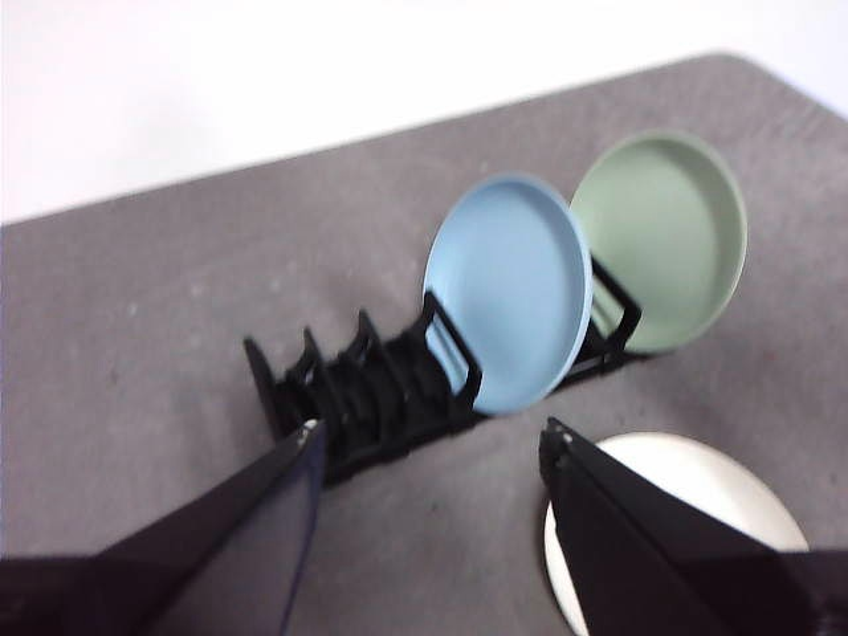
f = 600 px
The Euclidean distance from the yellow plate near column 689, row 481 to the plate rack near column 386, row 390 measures 27.4 centimeters.
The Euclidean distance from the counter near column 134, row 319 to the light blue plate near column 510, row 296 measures 38.7 centimeters.
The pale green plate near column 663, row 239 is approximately 15.0 centimeters in width.
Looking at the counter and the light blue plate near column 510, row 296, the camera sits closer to the light blue plate.
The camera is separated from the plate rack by 55.2 centimeters.
